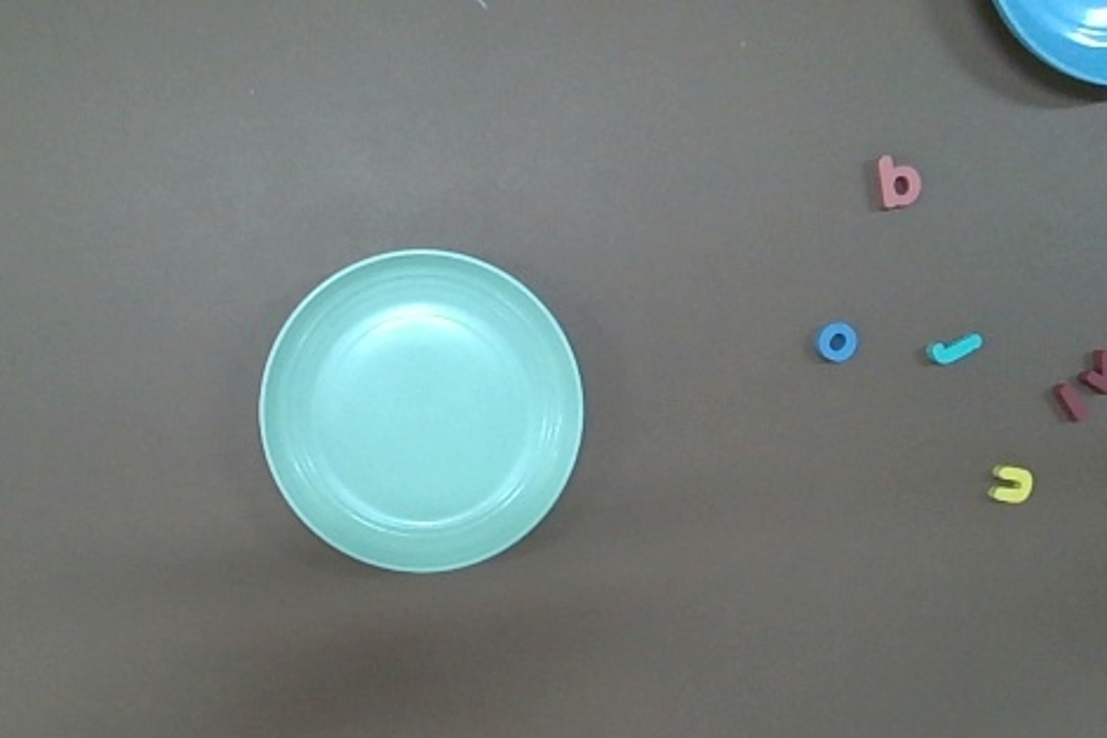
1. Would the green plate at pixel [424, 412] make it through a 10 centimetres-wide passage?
no
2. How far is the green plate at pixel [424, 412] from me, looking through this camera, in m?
0.577
